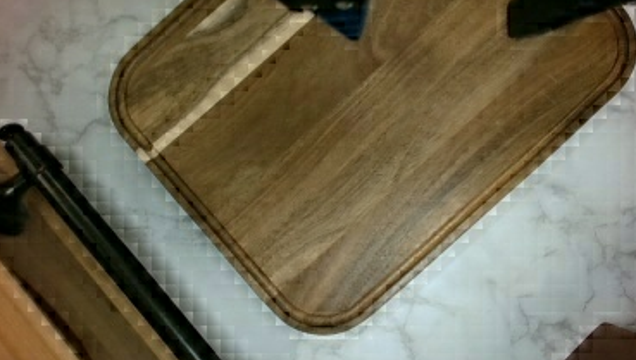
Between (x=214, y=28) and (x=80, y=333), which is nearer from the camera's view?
(x=80, y=333)

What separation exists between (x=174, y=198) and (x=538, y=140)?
311 millimetres

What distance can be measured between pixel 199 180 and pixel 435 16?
0.811 ft

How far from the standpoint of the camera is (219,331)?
1.515 ft

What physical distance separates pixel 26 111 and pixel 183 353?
284mm

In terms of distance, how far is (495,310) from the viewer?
0.444 metres

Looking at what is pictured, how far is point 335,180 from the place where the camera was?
448 millimetres

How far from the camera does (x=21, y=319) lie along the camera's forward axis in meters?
0.343

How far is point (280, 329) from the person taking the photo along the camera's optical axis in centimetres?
45.7

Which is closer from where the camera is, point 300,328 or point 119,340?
point 119,340

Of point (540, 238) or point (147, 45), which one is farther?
point (147, 45)

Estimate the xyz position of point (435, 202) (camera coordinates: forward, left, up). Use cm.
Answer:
(43.9, -9.7, -1.9)

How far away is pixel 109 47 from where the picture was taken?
0.495m

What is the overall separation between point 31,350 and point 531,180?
39.3 cm

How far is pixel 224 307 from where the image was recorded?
0.463 metres

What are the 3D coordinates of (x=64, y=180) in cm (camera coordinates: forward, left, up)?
(39.3, 18.4, 0.0)

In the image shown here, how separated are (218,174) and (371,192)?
0.434 ft

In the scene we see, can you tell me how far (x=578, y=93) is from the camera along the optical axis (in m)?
0.441

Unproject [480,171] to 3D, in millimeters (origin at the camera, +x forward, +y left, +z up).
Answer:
(439, -135, 7)

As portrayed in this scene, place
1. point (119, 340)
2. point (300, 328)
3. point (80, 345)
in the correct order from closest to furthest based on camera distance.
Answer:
point (80, 345), point (119, 340), point (300, 328)

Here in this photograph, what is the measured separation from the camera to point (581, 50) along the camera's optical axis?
0.442 m

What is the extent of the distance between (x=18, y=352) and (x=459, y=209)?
0.330m

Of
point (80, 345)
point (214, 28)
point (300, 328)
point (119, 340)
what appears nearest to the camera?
point (80, 345)
